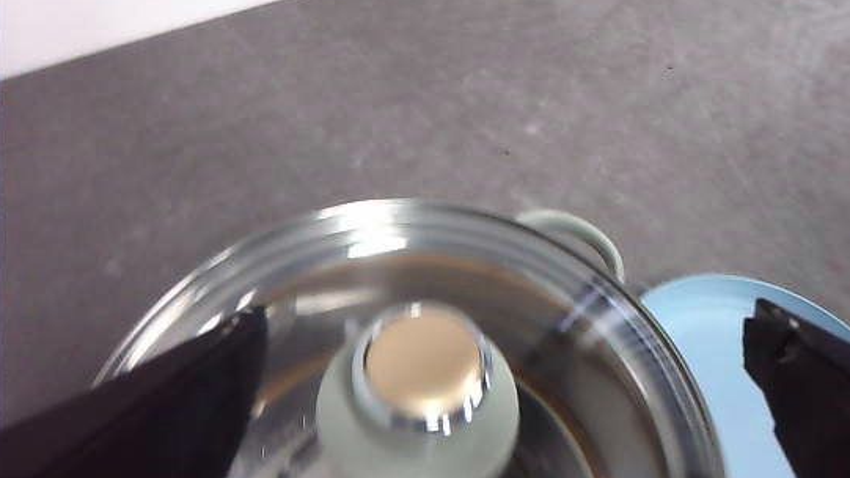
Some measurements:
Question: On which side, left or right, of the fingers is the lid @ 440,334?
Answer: left

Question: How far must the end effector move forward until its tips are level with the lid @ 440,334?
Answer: 0.103 m

